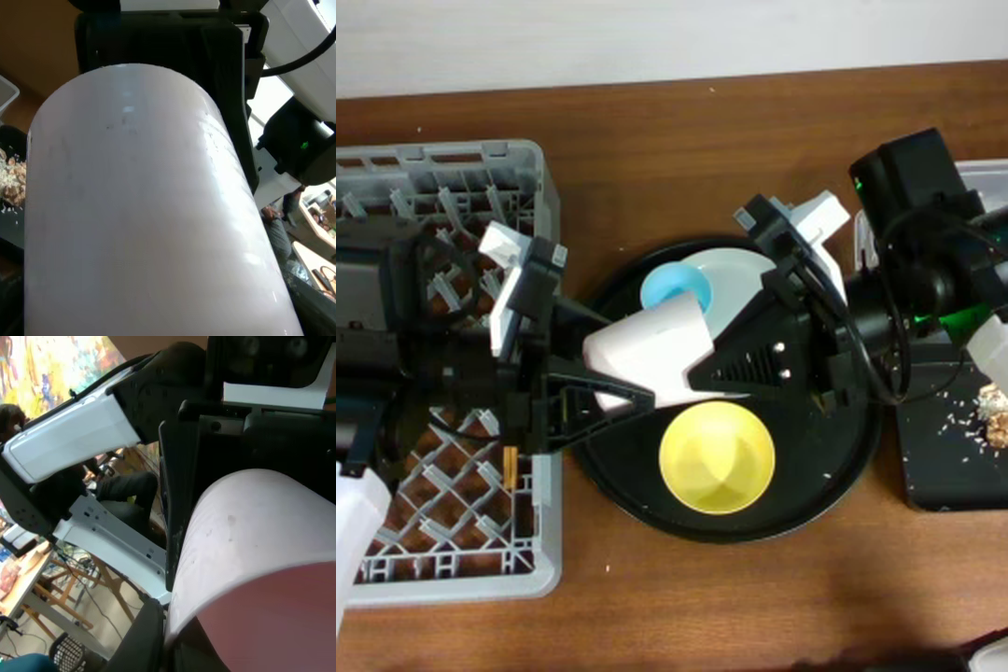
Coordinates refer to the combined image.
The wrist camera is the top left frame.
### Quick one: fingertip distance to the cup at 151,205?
Approximately 3.9 cm.

